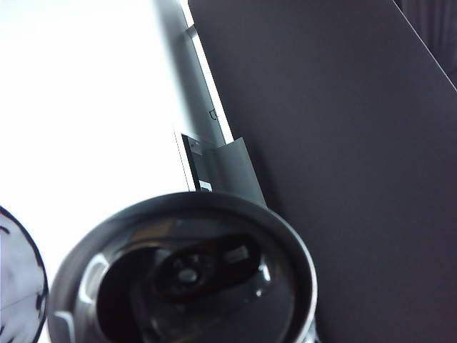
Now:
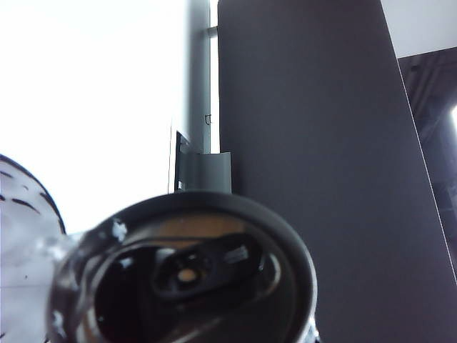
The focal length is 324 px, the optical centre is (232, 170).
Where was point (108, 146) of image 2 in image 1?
[113, 166]
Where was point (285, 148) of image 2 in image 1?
[294, 114]
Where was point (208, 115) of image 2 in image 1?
[212, 110]
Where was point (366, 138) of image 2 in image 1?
[373, 73]
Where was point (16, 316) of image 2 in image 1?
[18, 329]
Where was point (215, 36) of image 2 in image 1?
[195, 35]
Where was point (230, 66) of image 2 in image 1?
[217, 57]
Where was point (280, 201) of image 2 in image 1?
[307, 167]
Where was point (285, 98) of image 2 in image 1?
[279, 65]
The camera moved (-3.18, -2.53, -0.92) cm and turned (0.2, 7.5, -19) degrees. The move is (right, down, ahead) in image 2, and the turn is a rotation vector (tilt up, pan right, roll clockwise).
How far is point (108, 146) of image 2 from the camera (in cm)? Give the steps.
Same point in image 1: (113, 166)
Lens distortion: small
Corrected for the turn = (113, 166) rotated by (-0.2, -7.5, 19) degrees = (71, 119)
Parallax in x = 71 - 108 = -37 px
Pixels from centre = 71 - 232 = -161 px
Depth = (focal length * move right - pixels from centre * move ahead) / parallax = (324 * (-3.18) - (-161) * (-0.92)) / (-37) = (-1030.32 - 148.12) / (-37) = -1178.44 / (-37) = 31.8 cm
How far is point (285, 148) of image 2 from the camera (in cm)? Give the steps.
Same point in image 1: (294, 114)
Lens distortion: small
Corrected for the turn = (294, 114) rotated by (-0.2, -7.5, 19) degrees = (266, 132)
Parallax in x = 266 - 285 = -19 px
Pixels from centre = 266 - 232 = 34 px
Depth = (focal length * move right - pixels from centre * move ahead) / parallax = (324 * (-3.18) - 34 * (-0.92)) / (-19) = (-1030.32 - (-31.28)) / (-19) = -999.04 / (-19) = 52.6 cm
